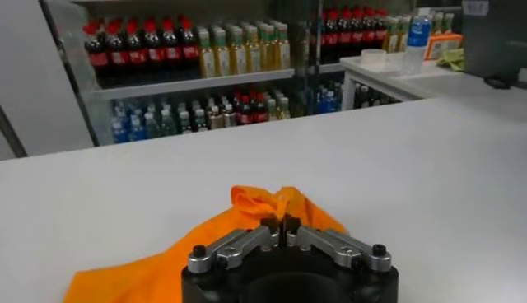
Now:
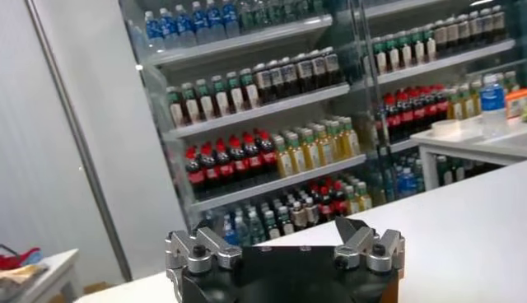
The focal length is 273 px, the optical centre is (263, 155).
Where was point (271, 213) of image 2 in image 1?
[186, 114]
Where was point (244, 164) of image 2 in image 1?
[159, 54]
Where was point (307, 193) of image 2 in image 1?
[229, 99]
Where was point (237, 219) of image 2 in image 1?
[148, 115]
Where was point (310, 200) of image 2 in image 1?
[229, 107]
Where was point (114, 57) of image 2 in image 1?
out of view
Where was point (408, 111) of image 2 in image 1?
[347, 32]
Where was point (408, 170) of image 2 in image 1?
[332, 93]
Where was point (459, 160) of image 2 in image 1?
[377, 92]
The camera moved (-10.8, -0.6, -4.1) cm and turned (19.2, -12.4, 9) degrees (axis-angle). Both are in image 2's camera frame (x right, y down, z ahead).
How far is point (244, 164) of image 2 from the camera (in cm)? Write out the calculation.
Same point in image 1: (159, 54)
Lens distortion: small
Corrected for the turn = (159, 54) rotated by (-19.2, 12.4, -9) degrees = (220, 163)
Parallax in x = 220 - 244 = -24 px
Pixels from centre = 220 - 263 = -43 px
Depth = (focal length * move right - pixels from centre * move ahead) / parallax = (273 * (-10.8) - (-43) * (-4.1)) / (-24) = (-2948.4 - 176.3) / (-24) = -3124.7 / (-24) = 130.2 cm
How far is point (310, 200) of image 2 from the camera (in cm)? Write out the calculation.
Same point in image 1: (229, 107)
Lens distortion: small
Corrected for the turn = (229, 107) rotated by (-19.2, 12.4, -9) degrees = (289, 201)
Parallax in x = 289 - 310 = -21 px
Pixels from centre = 289 - 263 = 26 px
Depth = (focal length * move right - pixels from centre * move ahead) / parallax = (273 * (-10.8) - 26 * (-4.1)) / (-21) = (-2948.4 - (-106.6)) / (-21) = -2841.8 / (-21) = 135.3 cm
